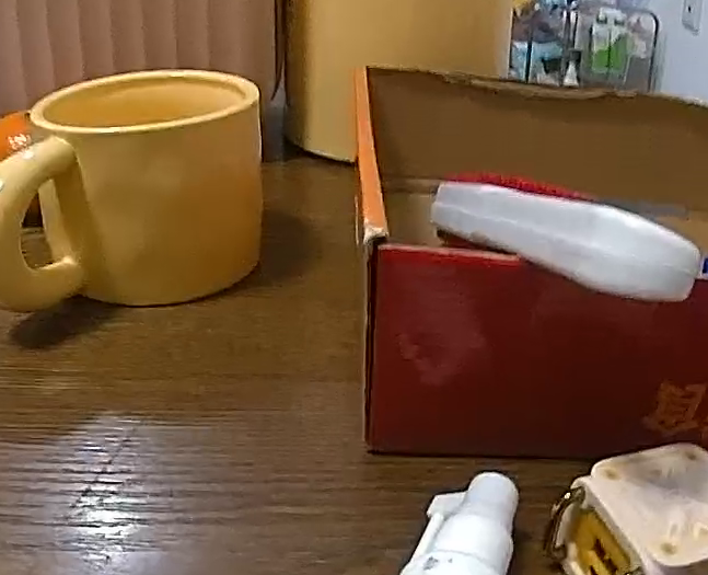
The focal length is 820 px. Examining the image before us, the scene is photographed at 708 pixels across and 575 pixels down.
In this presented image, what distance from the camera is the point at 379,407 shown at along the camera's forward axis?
24.1cm

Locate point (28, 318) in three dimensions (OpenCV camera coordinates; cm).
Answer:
(-13.3, 1.0, 32.0)

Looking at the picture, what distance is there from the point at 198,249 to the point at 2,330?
0.087 meters

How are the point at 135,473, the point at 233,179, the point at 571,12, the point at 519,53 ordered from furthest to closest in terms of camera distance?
1. the point at 519,53
2. the point at 571,12
3. the point at 233,179
4. the point at 135,473

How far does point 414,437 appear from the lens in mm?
247

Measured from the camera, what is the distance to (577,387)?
235mm

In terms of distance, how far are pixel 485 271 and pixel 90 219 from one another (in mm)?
167

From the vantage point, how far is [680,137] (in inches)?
17.04

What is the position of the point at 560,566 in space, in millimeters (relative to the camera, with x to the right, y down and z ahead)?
(59, 75, 212)

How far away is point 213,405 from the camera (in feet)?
0.893

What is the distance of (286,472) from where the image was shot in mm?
243

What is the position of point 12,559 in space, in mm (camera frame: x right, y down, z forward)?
(-95, 73, 204)

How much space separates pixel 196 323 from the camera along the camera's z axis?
0.318 metres

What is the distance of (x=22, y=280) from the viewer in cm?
29.3

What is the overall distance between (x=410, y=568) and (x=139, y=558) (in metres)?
0.078

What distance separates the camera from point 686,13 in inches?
71.20

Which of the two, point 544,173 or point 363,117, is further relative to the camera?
point 544,173

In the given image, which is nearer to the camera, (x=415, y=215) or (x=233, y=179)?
(x=233, y=179)

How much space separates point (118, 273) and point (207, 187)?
0.050 meters

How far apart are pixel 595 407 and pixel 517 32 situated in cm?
240.1

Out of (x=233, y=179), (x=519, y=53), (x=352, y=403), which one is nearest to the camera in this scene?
(x=352, y=403)

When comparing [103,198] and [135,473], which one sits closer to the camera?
[135,473]

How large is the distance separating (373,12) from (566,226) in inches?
12.29
